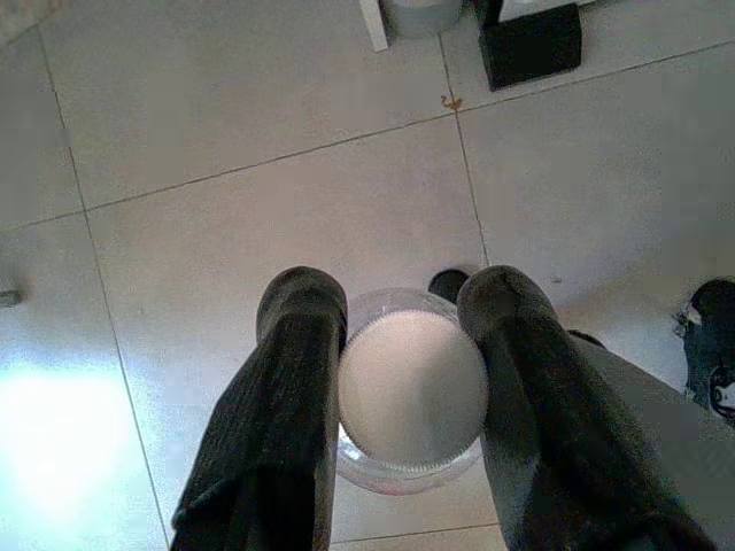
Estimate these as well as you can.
The point at (263,130) sits sixty-five centimetres from the camera.
Between the small jar at (412,390) and the tiled floor at (229,139), the distance is sixty-five centimetres.
The distance from the camera to the small jar at (412,390) is eight centimetres.
From the lens, the tiled floor at (229,139) is about sixty-six centimetres away.
The camera sees the point at (306,334) at a depth of seven centimetres.
As far as I can tell, the point at (586,51) is fifty-eight centimetres from the camera.
